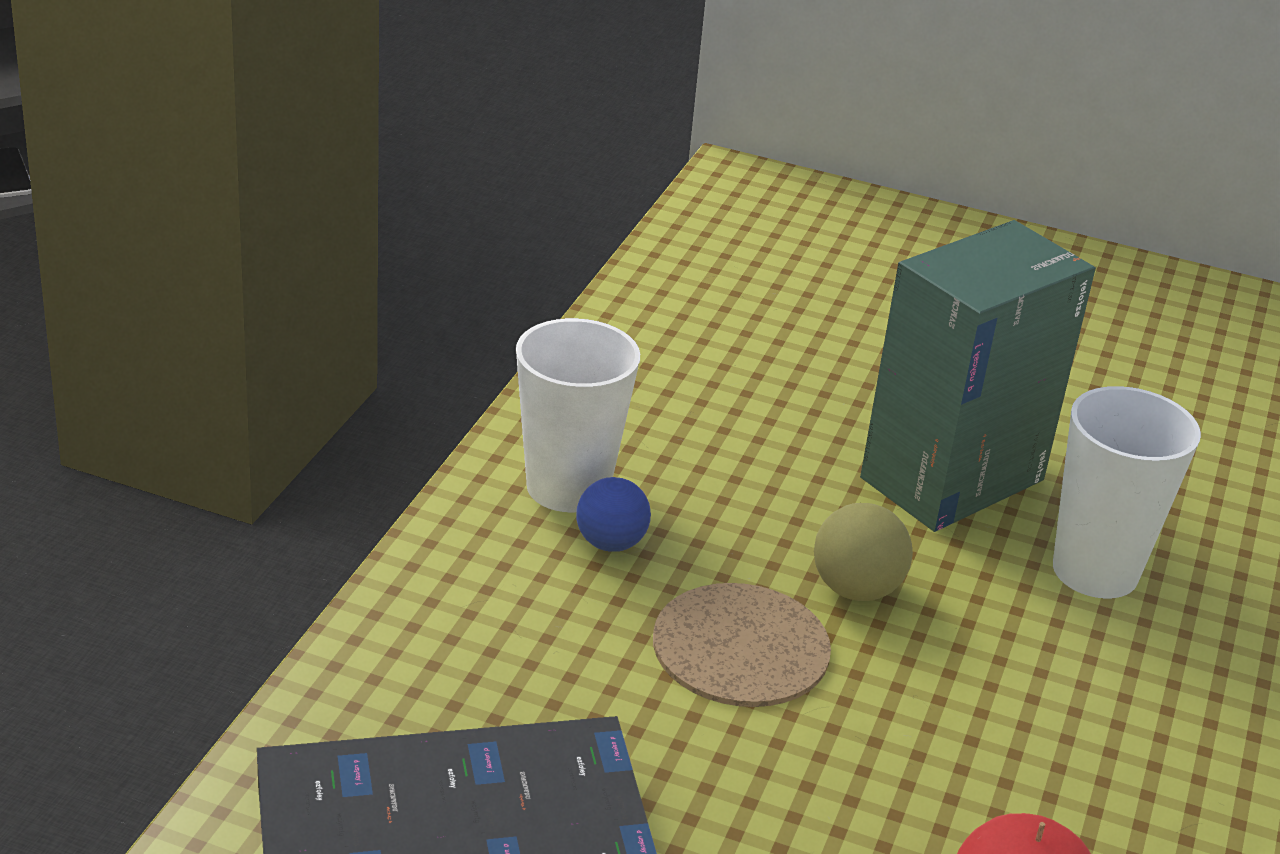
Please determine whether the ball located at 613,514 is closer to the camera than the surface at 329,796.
No
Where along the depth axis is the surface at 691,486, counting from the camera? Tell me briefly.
Depth: 121 cm.
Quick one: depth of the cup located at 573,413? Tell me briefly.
113 cm from the camera.
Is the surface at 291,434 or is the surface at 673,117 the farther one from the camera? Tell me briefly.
The more distant is the surface at 673,117.
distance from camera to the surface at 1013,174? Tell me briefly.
Estimated at 151 cm.
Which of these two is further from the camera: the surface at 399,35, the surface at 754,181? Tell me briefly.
The surface at 399,35, it's more distant.
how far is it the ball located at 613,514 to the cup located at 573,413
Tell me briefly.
Best guess: 6 cm.
